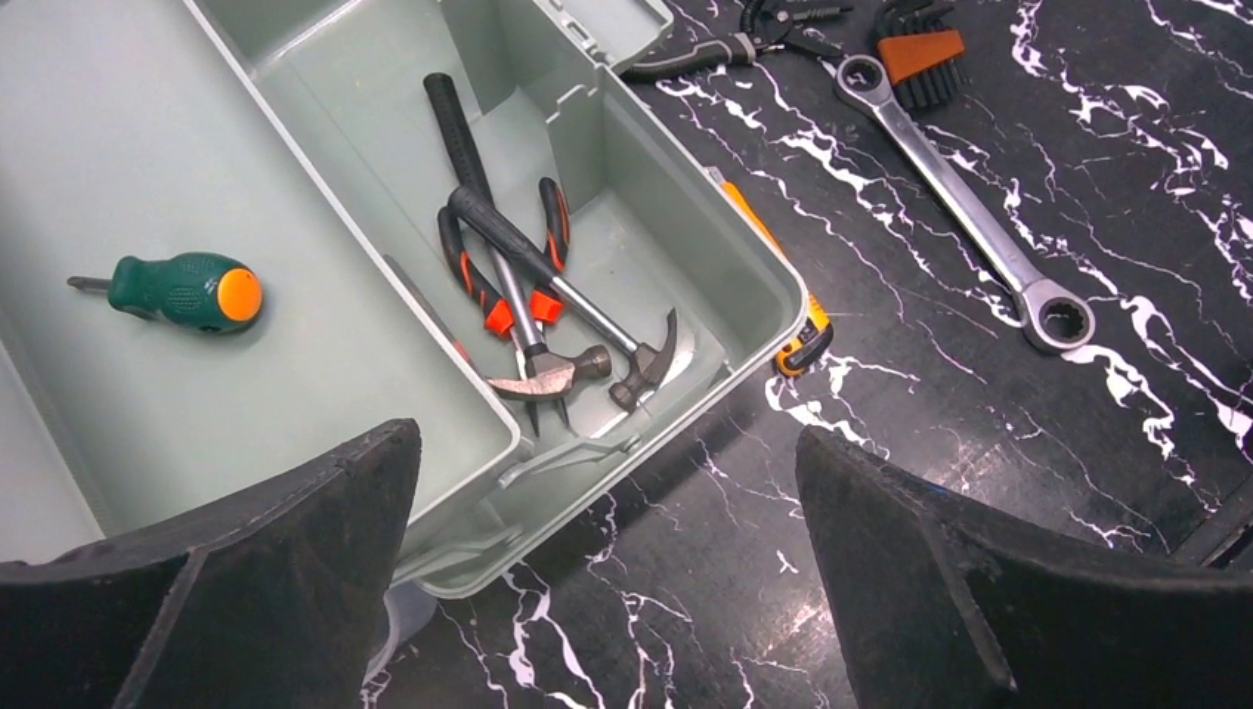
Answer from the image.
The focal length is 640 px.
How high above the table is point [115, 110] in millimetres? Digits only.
129

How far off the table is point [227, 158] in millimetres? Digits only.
131

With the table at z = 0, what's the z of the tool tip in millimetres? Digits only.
236

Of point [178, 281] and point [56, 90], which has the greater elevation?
point [178, 281]

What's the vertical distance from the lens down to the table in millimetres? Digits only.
384

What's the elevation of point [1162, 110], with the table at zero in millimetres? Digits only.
0

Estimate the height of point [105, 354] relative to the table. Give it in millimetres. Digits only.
130

